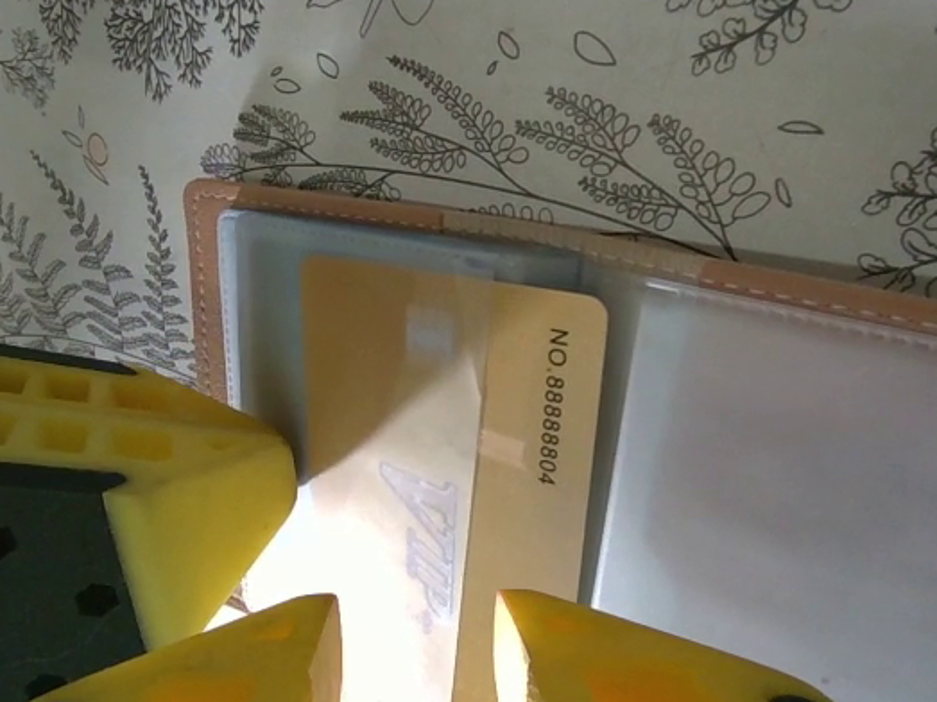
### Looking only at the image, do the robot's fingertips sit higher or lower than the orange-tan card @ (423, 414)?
The robot's fingertips are lower in the image.

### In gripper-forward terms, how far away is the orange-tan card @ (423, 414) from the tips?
Roughly 1.3 inches.

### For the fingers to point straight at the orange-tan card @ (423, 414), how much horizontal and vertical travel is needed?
Roughly 0.1 inches right and 0.5 inches up.

